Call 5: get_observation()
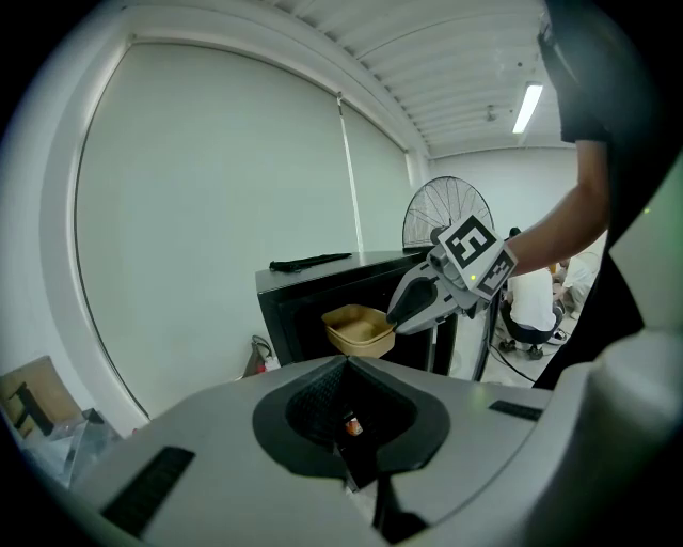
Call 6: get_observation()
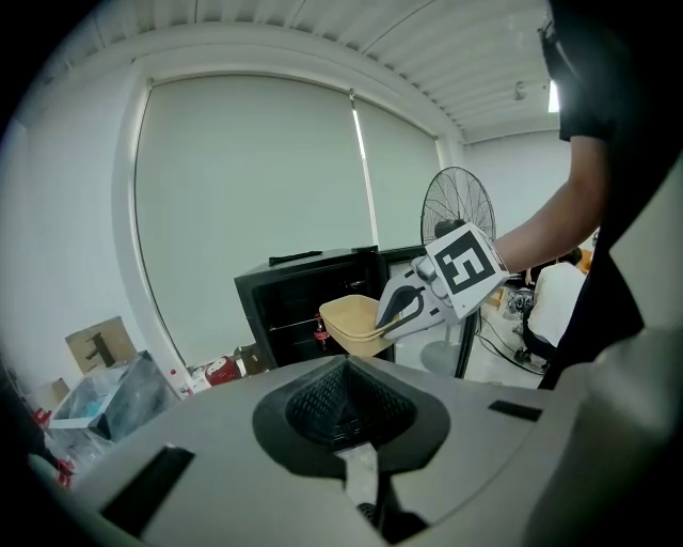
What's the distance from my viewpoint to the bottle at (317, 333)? ~60.6 cm
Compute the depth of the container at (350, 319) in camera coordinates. ~35.1 cm
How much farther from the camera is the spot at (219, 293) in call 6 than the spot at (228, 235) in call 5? 18.4 cm
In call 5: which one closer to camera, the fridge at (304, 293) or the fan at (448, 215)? the fridge
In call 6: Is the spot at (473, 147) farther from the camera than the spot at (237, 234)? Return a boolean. true
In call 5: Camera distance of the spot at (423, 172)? ~264.1 cm
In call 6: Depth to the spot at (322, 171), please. ~119.9 cm
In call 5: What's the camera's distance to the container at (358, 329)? ~36.3 cm
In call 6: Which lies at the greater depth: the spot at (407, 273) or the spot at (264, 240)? the spot at (264, 240)
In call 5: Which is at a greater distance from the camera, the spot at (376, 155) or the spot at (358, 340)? the spot at (376, 155)
